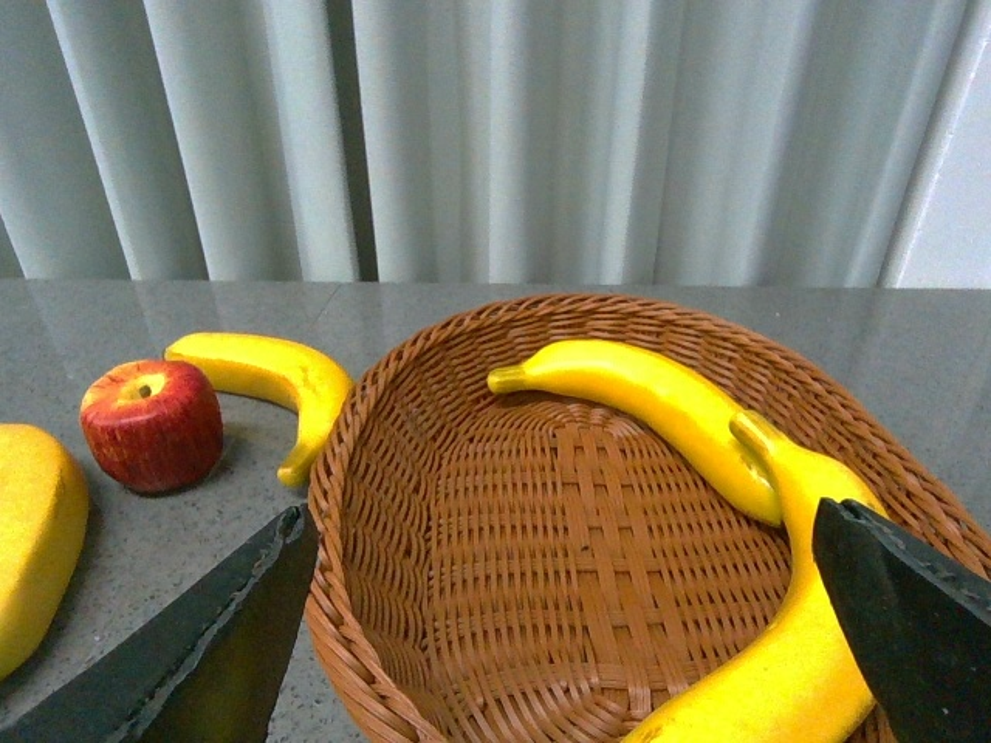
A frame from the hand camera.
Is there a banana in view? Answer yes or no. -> Yes.
